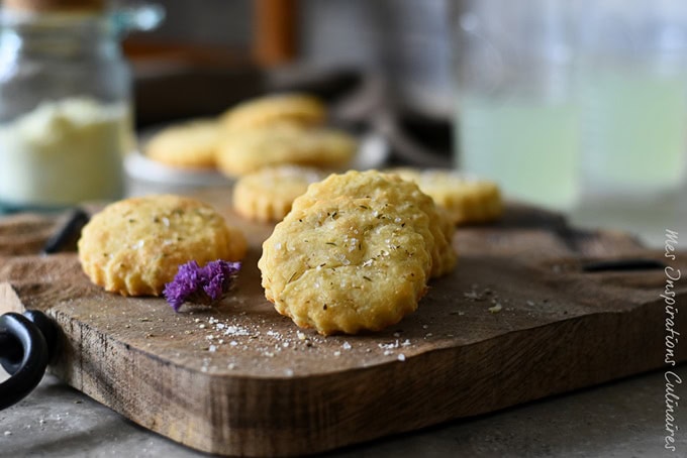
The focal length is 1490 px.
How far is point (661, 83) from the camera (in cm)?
73.9
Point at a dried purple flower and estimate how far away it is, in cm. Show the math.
Location: (200, 282)
Edge pixels: (165, 296), (239, 268)
Apparent size = √((239 - 165)² + (296 - 268)²) = 79 px
Real size ≈ 2.6 cm
Distance = focal length × real size / apparent size = 1490 × 2.6 / 79 = 49.0 cm
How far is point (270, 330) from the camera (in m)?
0.479
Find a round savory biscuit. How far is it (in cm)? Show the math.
Location: (345, 265)
Edge pixels: (260, 267), (429, 263)
Apparent size = √((429 - 260)² + (267 - 263)²) = 169 px
Real size ≈ 5.5 cm
Distance = focal length × real size / apparent size = 1490 × 5.5 / 169 = 48.5 cm
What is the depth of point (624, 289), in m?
0.527
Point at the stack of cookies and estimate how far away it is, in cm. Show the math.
Location: (257, 138)
Edge pixels: (145, 146), (348, 134)
Apparent size = √((348 - 145)² + (146 - 134)²) = 203 px
Real size ≈ 10.9 cm
Distance = focal length × real size / apparent size = 1490 × 10.9 / 203 = 80.0 cm
